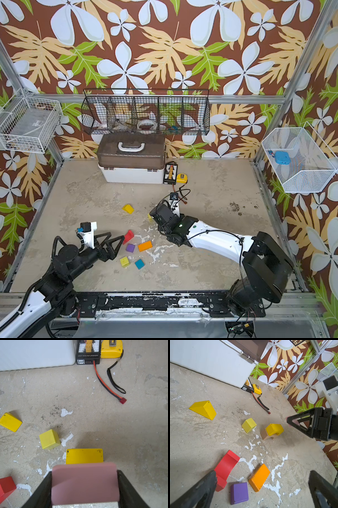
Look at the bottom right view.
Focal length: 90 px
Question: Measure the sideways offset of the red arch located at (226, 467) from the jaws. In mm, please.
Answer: left by 73 millimeters

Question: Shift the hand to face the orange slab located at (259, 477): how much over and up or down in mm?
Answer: left by 6 millimeters, then down by 122 millimeters

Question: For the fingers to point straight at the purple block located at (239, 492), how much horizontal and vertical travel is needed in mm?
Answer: left by 43 millimeters, then down by 104 millimeters

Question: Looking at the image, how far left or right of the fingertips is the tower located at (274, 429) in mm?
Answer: right by 41 millimeters

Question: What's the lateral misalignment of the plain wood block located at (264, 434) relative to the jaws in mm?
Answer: right by 10 millimeters

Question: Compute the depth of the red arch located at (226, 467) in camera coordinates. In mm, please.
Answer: 193 millimeters

